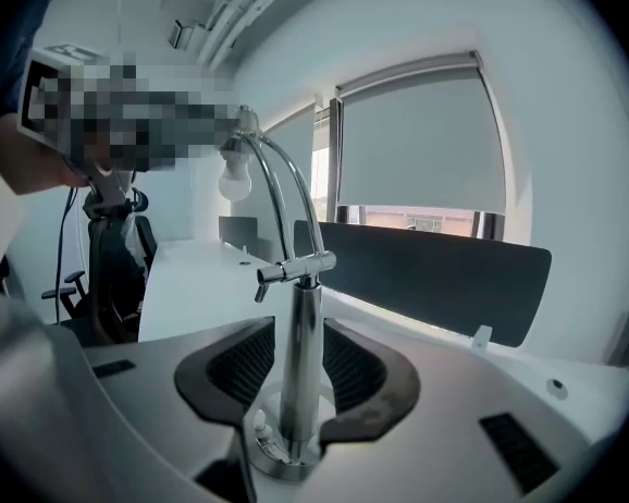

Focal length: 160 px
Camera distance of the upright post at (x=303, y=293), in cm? 12.0
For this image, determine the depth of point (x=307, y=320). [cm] 11.4
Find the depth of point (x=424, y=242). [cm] 37.2
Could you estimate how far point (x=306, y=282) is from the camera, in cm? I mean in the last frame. 12.3
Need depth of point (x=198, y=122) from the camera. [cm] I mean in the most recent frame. 9.4
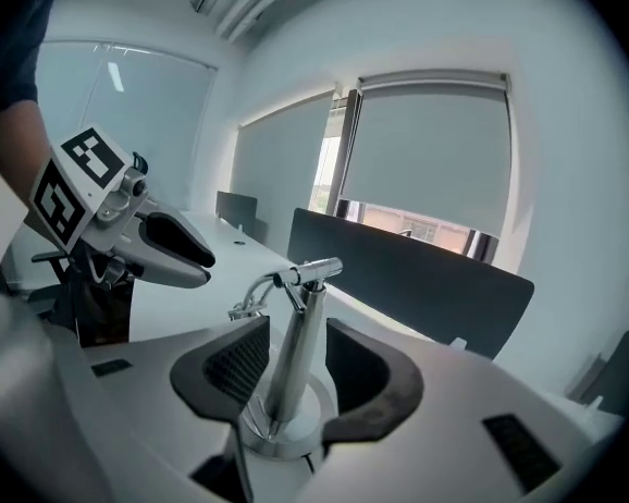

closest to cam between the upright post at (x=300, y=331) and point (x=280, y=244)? upright post at (x=300, y=331)
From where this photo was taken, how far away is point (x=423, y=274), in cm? 39.0
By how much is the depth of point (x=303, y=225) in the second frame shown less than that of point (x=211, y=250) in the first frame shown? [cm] 42.7
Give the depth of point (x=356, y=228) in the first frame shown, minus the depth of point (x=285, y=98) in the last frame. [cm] -37.3
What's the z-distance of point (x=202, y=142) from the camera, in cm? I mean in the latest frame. 126.7
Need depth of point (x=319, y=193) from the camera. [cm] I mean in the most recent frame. 91.8
